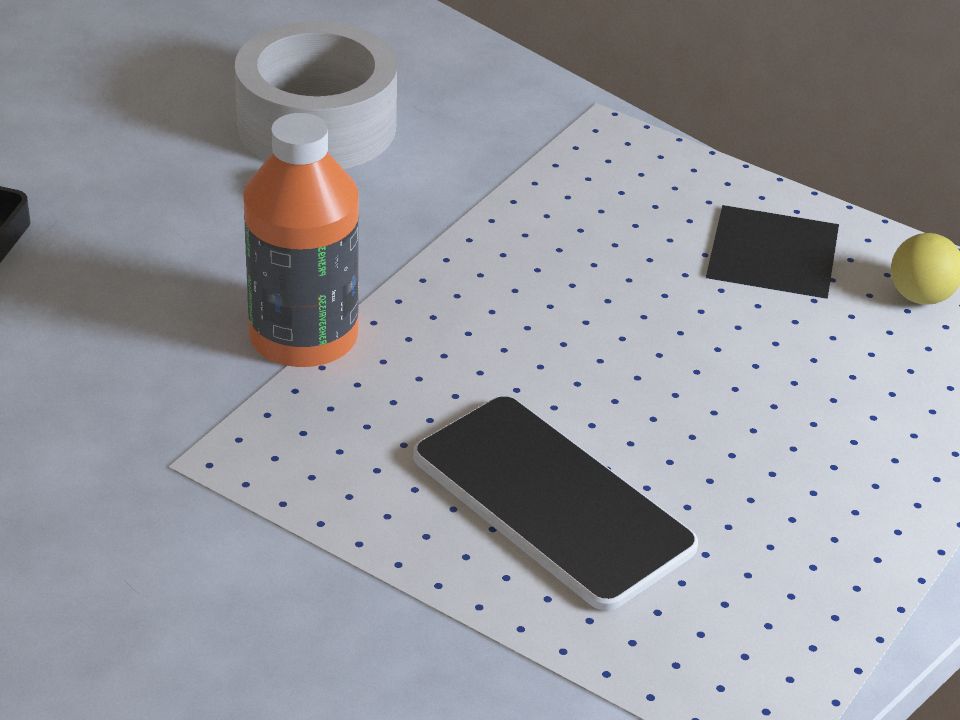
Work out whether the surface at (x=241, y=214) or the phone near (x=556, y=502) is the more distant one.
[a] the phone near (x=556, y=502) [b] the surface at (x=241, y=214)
b
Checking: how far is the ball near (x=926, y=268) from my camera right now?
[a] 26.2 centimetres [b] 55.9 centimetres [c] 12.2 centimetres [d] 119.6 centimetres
d
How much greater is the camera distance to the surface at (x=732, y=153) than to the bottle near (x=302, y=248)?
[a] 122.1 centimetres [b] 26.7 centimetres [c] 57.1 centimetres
c
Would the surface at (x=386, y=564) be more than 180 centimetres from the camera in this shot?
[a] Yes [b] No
b
